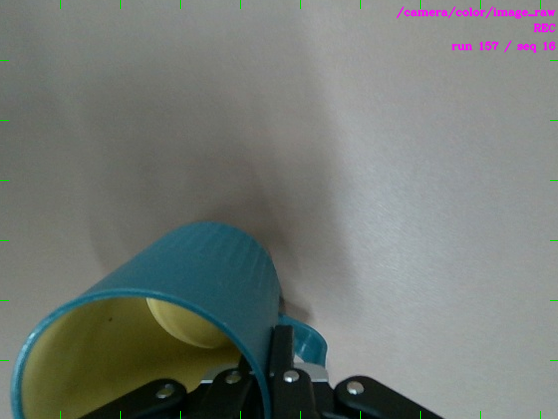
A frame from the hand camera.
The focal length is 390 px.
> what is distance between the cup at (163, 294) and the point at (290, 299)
about 11.0 cm
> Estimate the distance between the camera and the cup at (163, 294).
about 11.6 cm
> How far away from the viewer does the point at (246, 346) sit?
about 11.7 cm
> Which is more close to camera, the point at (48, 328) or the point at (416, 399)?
the point at (48, 328)
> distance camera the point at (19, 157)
about 21.8 cm
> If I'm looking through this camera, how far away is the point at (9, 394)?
about 23.4 cm
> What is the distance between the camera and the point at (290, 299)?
about 21.5 cm
